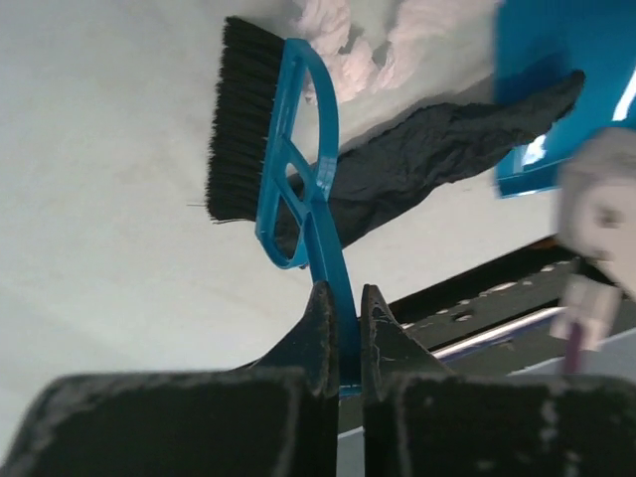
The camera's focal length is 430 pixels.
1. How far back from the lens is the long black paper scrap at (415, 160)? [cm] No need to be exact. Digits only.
22
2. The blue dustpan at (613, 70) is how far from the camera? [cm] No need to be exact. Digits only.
20
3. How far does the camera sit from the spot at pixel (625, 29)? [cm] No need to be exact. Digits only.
19
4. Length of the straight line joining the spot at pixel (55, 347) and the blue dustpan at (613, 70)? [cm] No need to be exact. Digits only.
38
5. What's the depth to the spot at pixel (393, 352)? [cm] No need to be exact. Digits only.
8
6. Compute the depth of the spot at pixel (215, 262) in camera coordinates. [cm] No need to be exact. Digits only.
27
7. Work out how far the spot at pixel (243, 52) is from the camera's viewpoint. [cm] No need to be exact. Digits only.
19
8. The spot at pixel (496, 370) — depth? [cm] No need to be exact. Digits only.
37
